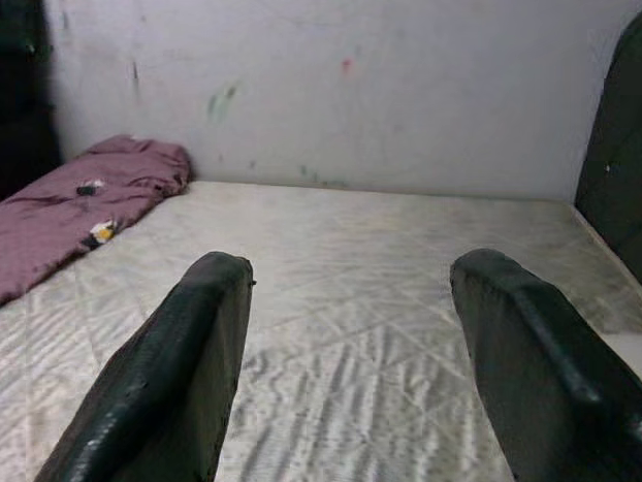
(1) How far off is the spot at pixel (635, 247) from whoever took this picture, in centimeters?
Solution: around 86.9 centimeters
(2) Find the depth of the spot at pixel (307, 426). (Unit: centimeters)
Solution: around 57.6 centimeters
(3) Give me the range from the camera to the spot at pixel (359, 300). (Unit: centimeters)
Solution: around 82.8 centimeters
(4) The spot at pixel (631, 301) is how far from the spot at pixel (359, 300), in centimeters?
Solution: around 51.4 centimeters
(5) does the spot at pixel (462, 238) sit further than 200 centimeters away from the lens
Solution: nope
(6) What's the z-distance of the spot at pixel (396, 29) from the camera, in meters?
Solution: around 1.155 meters
